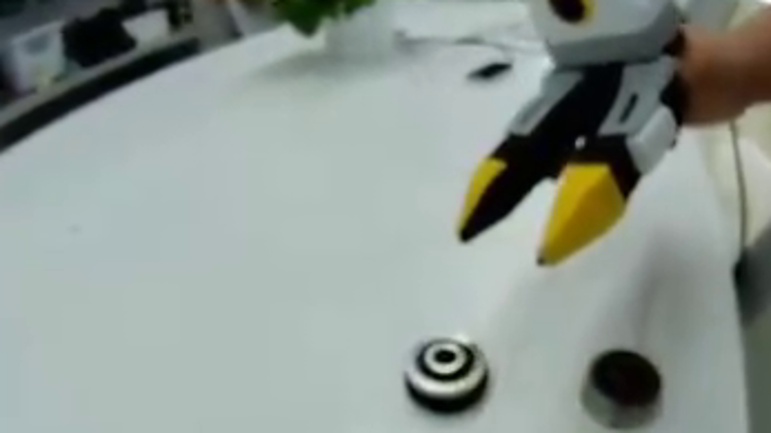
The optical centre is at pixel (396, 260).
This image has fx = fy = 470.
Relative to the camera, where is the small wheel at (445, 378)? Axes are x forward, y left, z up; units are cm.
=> [22.6, -2.2, -5.9]
